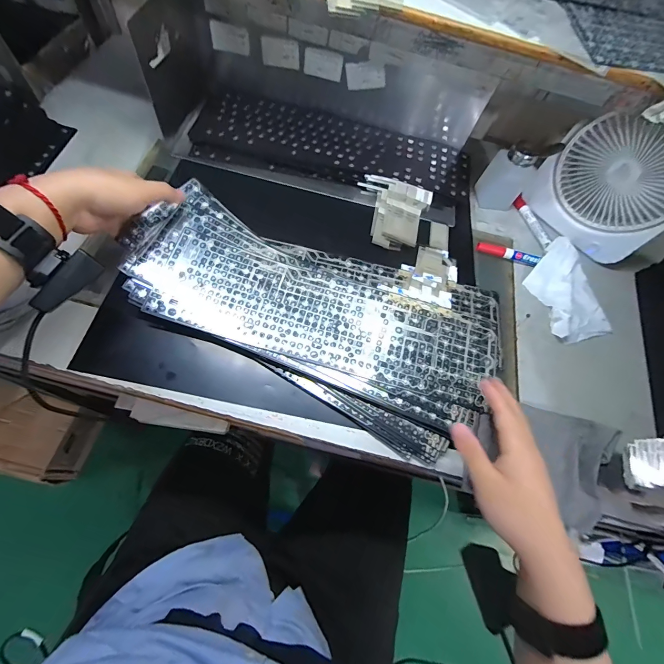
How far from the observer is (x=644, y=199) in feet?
1.584

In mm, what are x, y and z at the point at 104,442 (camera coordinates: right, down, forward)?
(-792, 383, 1199)

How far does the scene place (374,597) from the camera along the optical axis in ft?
1.802

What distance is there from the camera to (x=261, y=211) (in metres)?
0.559

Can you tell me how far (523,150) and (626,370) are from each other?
357 mm

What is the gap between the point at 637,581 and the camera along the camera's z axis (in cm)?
143.0

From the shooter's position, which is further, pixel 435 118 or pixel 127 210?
pixel 435 118

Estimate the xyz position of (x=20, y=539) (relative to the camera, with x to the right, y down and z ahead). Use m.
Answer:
(-1.011, 0.669, 1.124)

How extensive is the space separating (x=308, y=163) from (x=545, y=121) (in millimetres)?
465

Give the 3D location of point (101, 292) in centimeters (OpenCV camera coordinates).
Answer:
(-29.4, -5.2, 43.0)

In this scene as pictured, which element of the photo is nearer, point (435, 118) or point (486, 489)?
point (486, 489)

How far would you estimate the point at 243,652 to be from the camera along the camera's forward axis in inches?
13.13

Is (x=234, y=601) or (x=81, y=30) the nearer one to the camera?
(x=234, y=601)

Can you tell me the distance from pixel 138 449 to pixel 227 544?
0.969 metres

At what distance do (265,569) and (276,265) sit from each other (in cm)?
40.2

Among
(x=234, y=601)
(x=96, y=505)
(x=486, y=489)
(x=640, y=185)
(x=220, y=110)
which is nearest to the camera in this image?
(x=486, y=489)

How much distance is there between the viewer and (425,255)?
19.70 inches

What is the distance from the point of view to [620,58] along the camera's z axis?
34.2 centimetres

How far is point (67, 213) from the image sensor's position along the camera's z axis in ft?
1.066

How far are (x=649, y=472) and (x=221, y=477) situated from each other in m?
0.554

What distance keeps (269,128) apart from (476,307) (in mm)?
443

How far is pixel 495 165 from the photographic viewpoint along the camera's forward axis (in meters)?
0.552

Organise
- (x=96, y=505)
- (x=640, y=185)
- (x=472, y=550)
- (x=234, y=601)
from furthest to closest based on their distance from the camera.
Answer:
1. (x=96, y=505)
2. (x=640, y=185)
3. (x=234, y=601)
4. (x=472, y=550)
